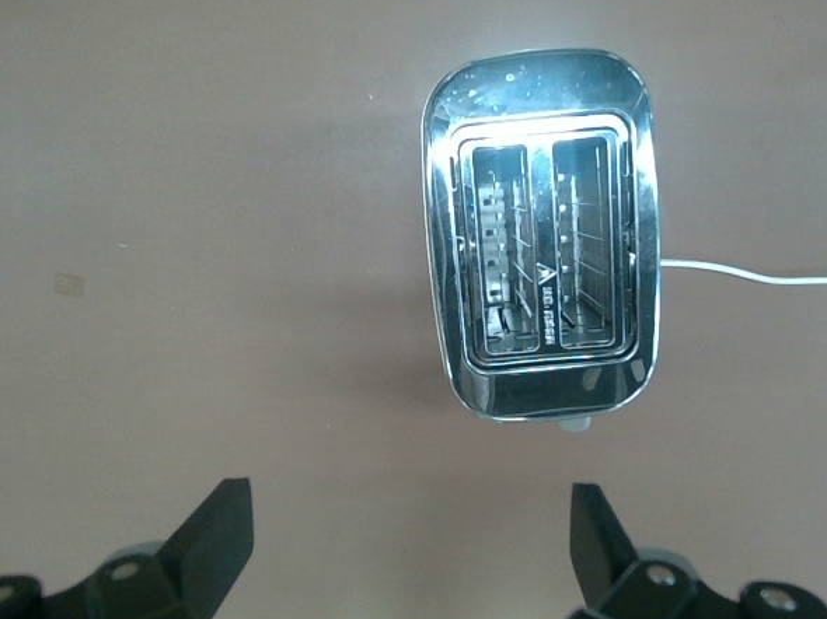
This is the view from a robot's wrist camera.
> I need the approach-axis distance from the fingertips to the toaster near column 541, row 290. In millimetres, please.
Measured along the approach axis, the fingertips are short of the toaster near column 541, row 290 by 212 mm.
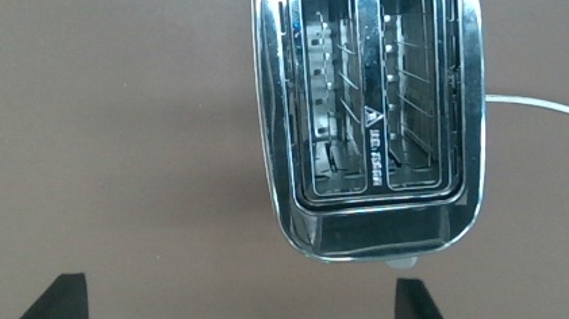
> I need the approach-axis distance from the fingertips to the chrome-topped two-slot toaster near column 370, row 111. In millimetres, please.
Measured along the approach axis, the fingertips are short of the chrome-topped two-slot toaster near column 370, row 111 by 199 mm.
